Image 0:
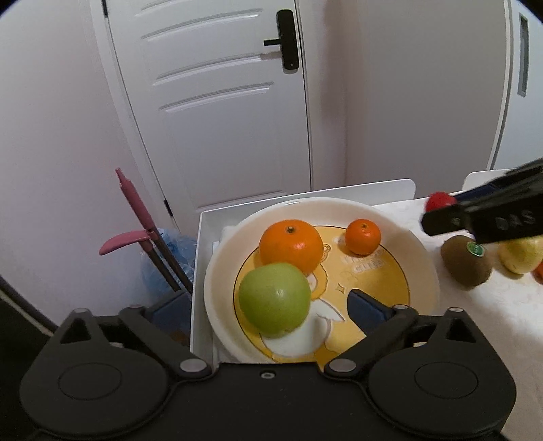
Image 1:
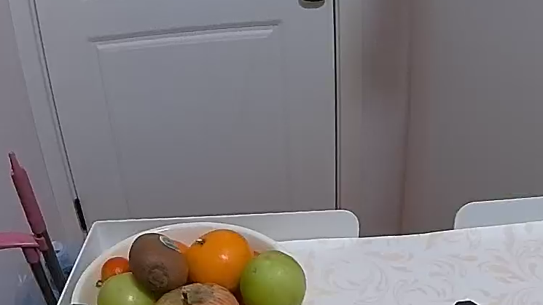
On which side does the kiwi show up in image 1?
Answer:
left
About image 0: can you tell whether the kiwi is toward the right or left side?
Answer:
right
